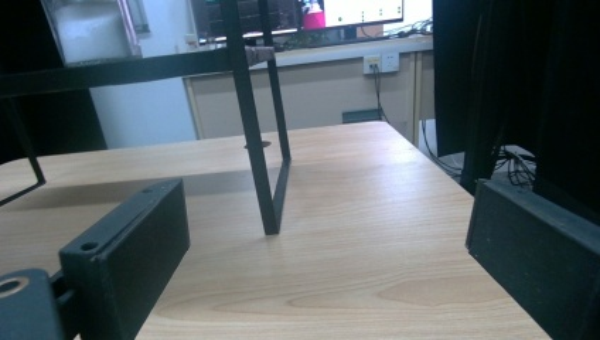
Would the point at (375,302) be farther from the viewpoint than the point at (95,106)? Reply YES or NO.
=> NO
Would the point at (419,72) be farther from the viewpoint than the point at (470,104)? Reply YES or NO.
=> YES
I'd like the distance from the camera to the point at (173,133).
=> 1.69 metres, roughly.
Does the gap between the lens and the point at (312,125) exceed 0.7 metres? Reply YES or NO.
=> YES
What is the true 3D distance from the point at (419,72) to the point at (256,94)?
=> About 0.84 metres, straight-line.
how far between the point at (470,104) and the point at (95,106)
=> Around 1.87 metres, point to point.
